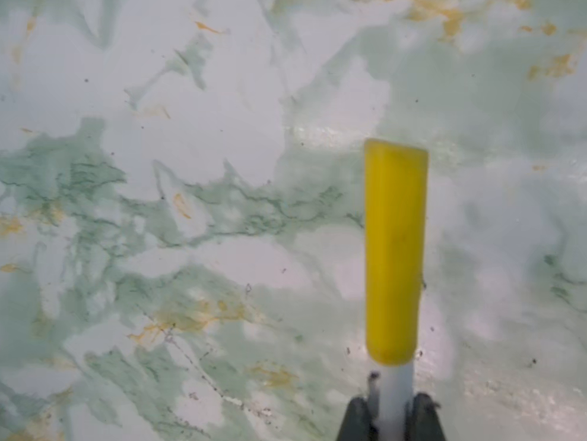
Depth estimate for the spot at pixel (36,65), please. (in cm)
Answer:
roughly 22.0 centimeters
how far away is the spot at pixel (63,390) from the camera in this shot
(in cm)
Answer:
roughly 25.4 centimeters
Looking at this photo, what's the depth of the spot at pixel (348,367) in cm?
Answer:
roughly 16.0 centimeters
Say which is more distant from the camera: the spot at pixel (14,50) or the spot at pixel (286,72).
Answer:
the spot at pixel (14,50)
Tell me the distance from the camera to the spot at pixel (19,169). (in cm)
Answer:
roughly 24.0 centimeters
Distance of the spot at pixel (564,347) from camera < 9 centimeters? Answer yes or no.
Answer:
no
